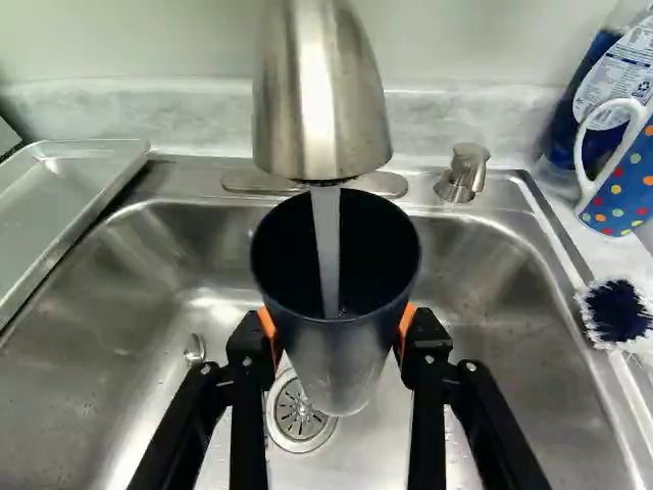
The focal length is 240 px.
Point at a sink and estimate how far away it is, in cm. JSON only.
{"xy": [93, 276], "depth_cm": 29.5}
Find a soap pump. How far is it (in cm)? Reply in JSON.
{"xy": [466, 172], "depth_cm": 29.2}
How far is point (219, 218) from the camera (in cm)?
34.8
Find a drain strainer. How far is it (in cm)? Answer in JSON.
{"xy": [300, 410], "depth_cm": 37.0}
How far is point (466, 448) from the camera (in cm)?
32.1
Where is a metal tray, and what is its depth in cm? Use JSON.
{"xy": [62, 200], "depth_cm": 32.5}
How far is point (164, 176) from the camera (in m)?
0.362
